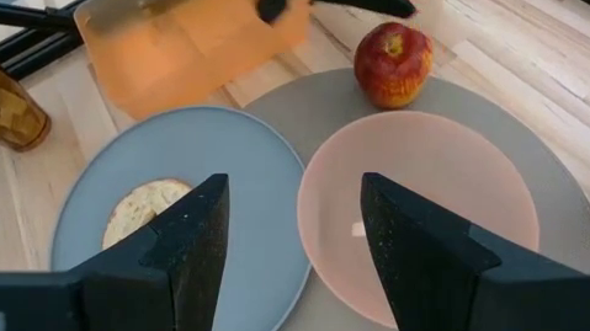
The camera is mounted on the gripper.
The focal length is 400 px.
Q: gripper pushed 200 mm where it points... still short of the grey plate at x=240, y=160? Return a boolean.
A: True
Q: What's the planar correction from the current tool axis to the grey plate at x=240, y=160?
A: To line the gripper up with the grey plate at x=240, y=160 in its own frame, it should move 34 mm to the left and 131 mm down.
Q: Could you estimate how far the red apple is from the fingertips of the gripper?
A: From the end effector fingertips to the red apple it is 282 mm.
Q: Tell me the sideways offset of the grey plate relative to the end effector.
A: Taken left-right from the claw, the grey plate is located 34 mm to the left.
